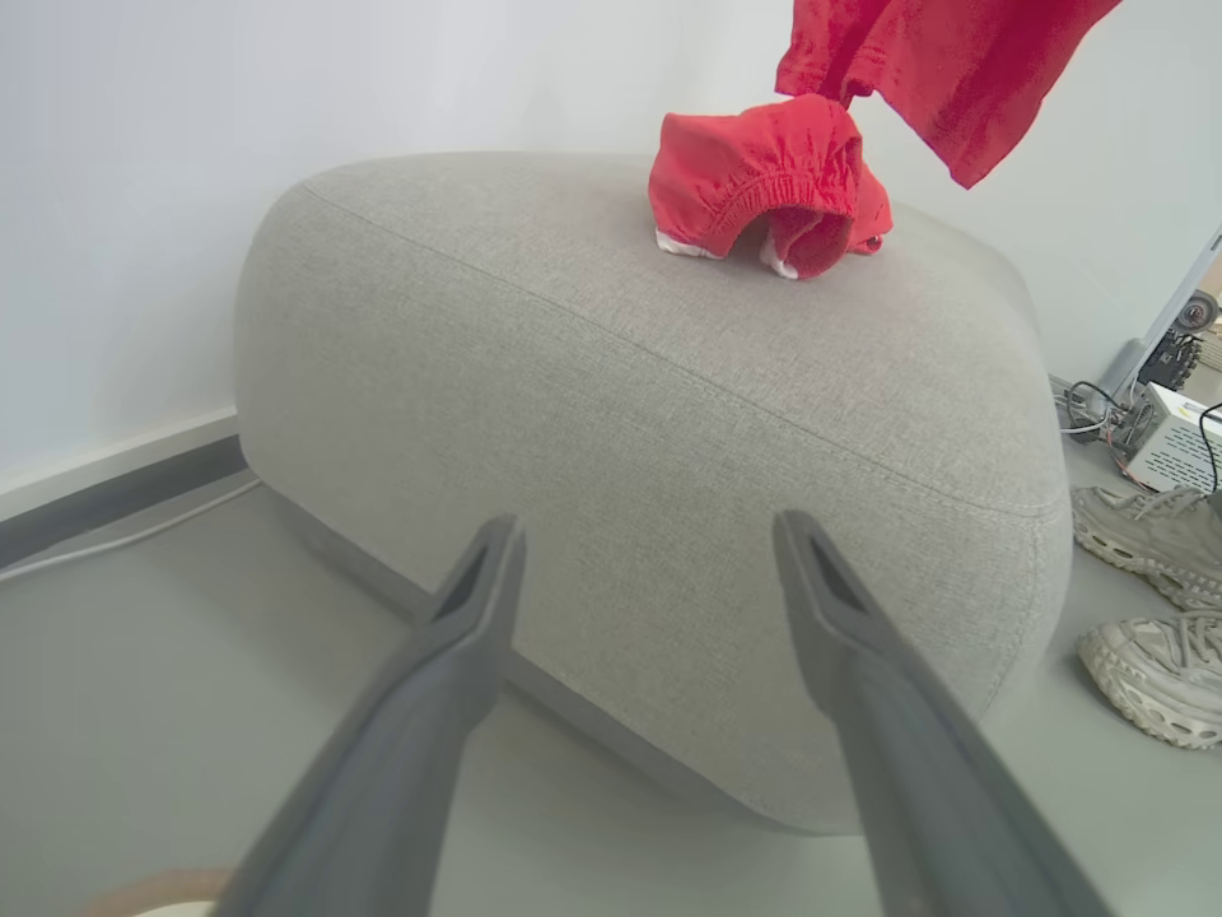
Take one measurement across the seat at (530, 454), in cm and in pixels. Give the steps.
True size ≈ 53.6 cm
Edge pixels: (237, 395), (1069, 564)
Apparent size = √((1069 - 237)² + (564 - 395)²) = 849 px
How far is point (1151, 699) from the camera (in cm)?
67.8
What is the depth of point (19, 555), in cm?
48.0
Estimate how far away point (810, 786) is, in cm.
34.5
